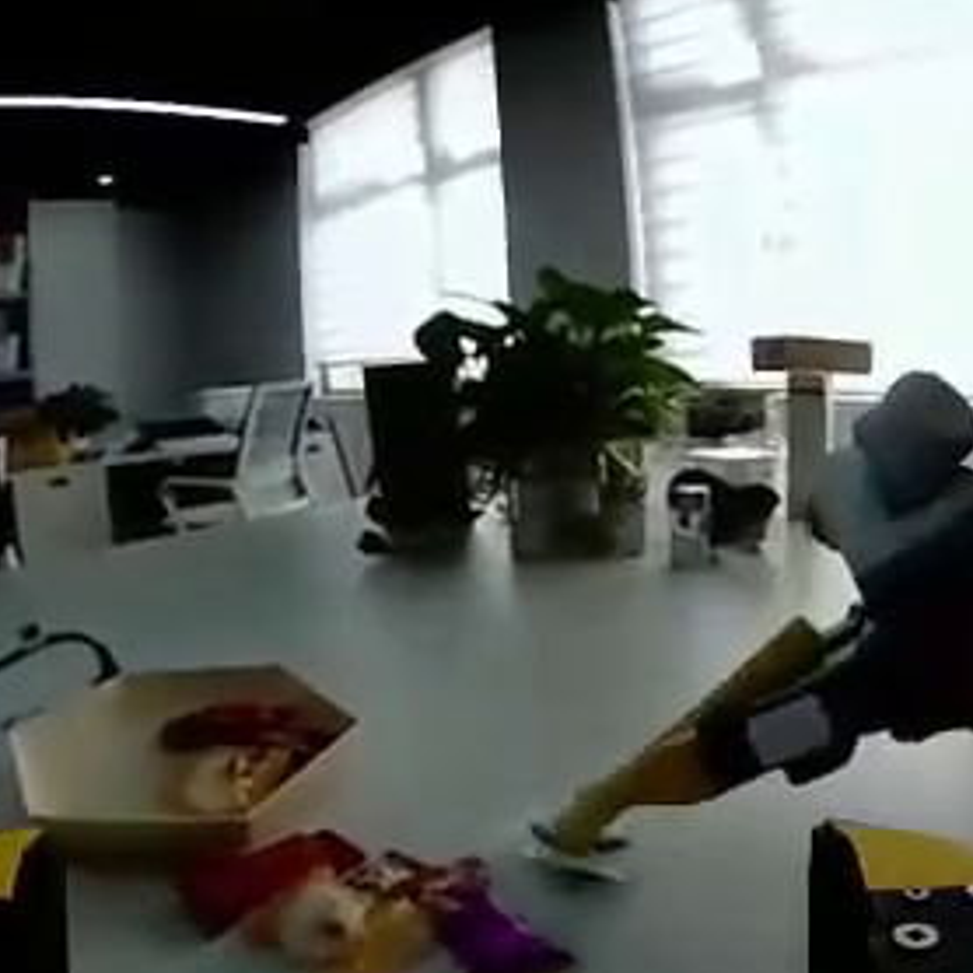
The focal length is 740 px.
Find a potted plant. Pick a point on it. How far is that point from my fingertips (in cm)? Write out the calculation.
Where the fingertips would meet: at (428, 797), depth ≈ 12.4 cm
Potted plant: at (572, 383), depth ≈ 88.4 cm
Ahead = object depth − fingertip depth = 88.4 − 12.4 = 76.0 cm
Right of the fingertips ≈ 16.1 cm
Down from the fingertips ≈ -21.0 cm
Distance = √(ahead² + right² + down²) = √(76.0² + 16.1² + (-21.0)²) = 80.5 cm
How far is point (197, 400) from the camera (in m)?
3.612
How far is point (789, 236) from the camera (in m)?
2.089
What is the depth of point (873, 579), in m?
0.214
